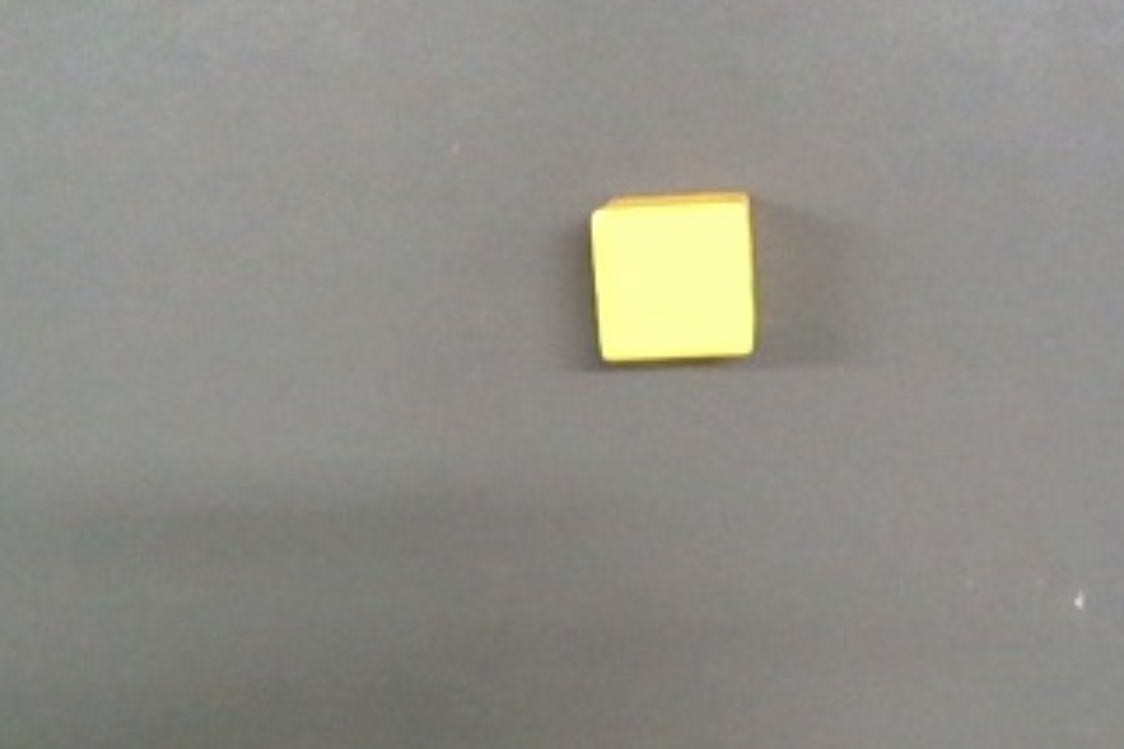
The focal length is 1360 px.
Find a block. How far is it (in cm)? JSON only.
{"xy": [677, 299], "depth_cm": 43.6}
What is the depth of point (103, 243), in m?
0.498
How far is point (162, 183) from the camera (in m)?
0.492
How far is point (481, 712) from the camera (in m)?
0.533
